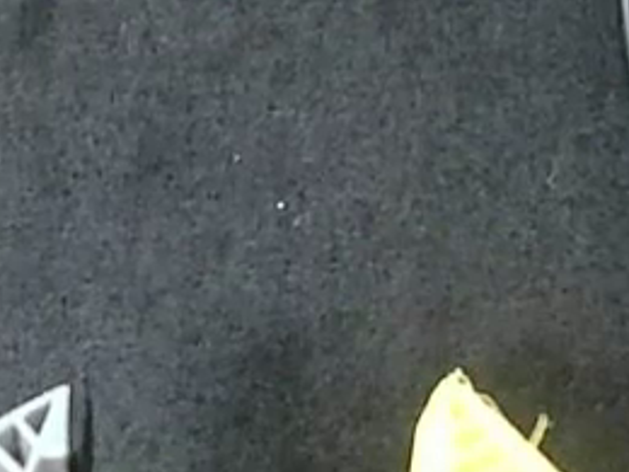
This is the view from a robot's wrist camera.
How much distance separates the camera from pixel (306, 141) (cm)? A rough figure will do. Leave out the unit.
16

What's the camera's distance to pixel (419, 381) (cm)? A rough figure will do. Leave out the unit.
15

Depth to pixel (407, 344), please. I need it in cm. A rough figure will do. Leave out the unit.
15

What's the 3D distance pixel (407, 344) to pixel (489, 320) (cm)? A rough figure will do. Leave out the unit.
1

